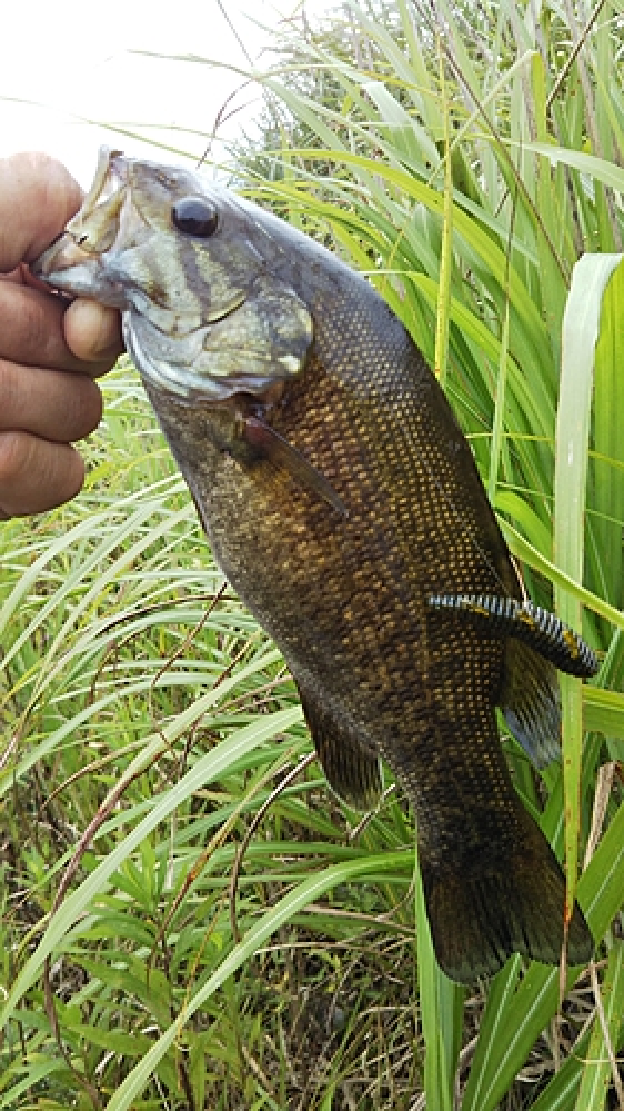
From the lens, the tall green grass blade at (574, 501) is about 50.1 cm away.
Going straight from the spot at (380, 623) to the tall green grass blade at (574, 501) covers 8.0 cm.
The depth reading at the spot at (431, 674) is 55.2 cm.
